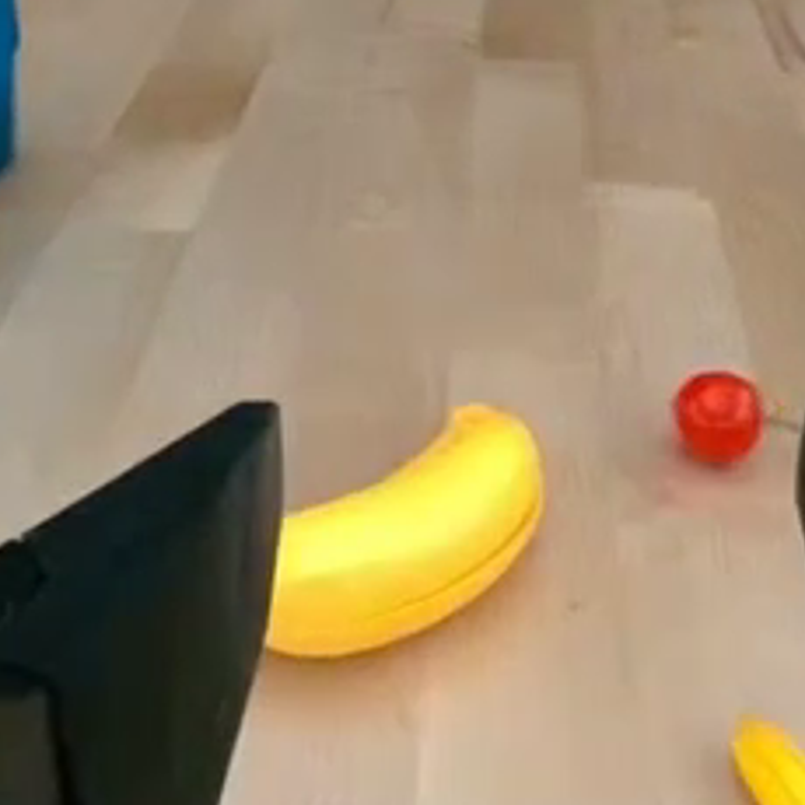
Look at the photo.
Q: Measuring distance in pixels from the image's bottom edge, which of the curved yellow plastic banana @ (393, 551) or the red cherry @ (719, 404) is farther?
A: The red cherry
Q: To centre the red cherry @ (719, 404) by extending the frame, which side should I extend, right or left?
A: Right
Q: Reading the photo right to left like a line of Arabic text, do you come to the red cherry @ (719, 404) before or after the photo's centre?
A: Before
